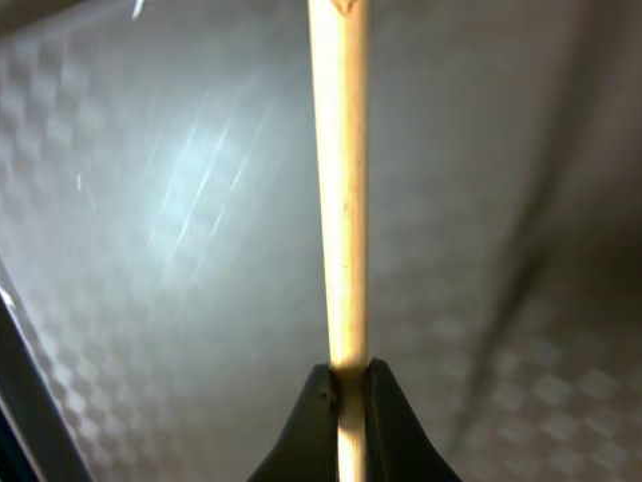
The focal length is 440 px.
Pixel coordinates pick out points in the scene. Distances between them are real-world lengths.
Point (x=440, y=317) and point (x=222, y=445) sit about 5 inches from each other.
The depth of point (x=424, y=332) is 7 inches.
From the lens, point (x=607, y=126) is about 6 inches away.
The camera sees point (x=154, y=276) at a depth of 8 inches.
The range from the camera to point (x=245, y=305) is 8 inches.
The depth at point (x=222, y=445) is 9 inches.
